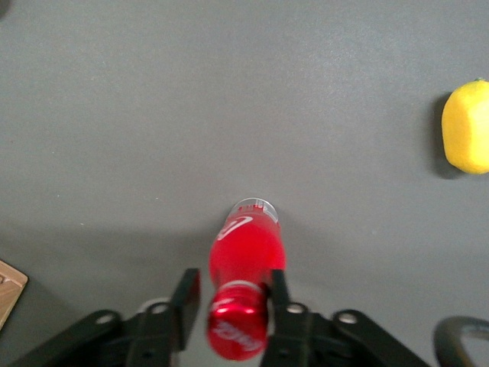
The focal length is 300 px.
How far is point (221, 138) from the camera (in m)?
0.297
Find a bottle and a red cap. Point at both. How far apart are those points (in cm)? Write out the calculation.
Bottle: pixel (247, 250), depth: about 16.8 cm
Red cap: pixel (238, 315), depth: about 12.0 cm
Difference in the image plane: about 1.6 cm
Depth difference = 16.8 - 12.0 = 4.8 cm
Distance = sqrt(difference in the image plane^2 + depth difference^2) = sqrt(1.6^2 + 4.8^2) = 5.1 cm
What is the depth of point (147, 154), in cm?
30.0
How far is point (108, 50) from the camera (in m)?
0.290
